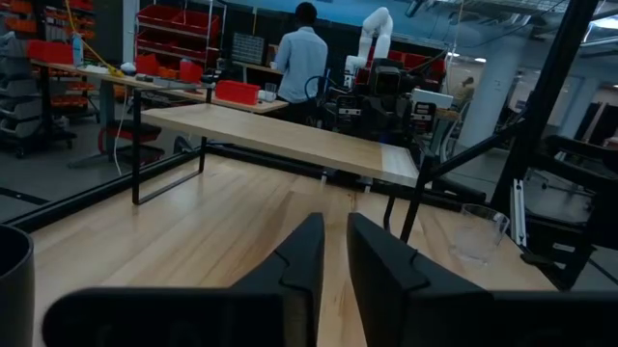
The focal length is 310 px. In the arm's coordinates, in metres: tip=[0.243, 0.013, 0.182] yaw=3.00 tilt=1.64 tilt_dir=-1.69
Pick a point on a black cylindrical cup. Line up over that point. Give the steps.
Black cylindrical cup: at (15, 241)
Going straight down, the gripper lands: below the picture
Offset right in the picture ~ -0.186 m
Offset up in the picture ~ 0.078 m
Picture right, in the arm's axes = (cos(yaw), sin(yaw)) = (cos(3.00), sin(3.00)) = (-0.990, 0.141)
Picture up, in the arm's axes = (-sin(yaw), cos(yaw)) = (-0.141, -0.990)
Move = offset right * picture right + offset up * picture up = -0.186 * (-0.990, 0.141) + 0.078 * (-0.141, -0.990) = (0.173, -0.103) m
Target = tip + move = (0.243, 0.013) + (0.173, -0.103) = (0.416, -0.090) m
Distance to move = sqrt(0.173**2 + (-0.103)**2) = 0.201 m
Lined up to begin with (within 0.02 m)? 0.201 >= 0.02, so no
